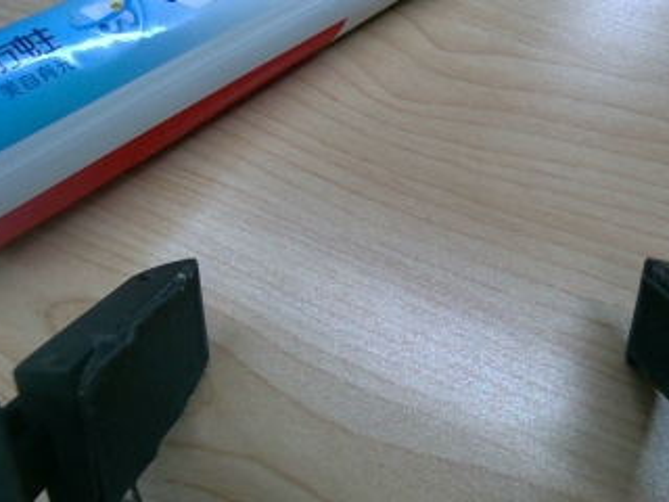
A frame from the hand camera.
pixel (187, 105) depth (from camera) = 117 mm
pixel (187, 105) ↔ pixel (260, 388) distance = 71 mm
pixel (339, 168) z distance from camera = 123 mm
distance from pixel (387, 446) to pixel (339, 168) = 70 mm
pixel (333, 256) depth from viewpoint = 112 mm
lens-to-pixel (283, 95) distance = 137 mm
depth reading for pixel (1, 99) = 97 mm
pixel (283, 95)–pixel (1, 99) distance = 67 mm
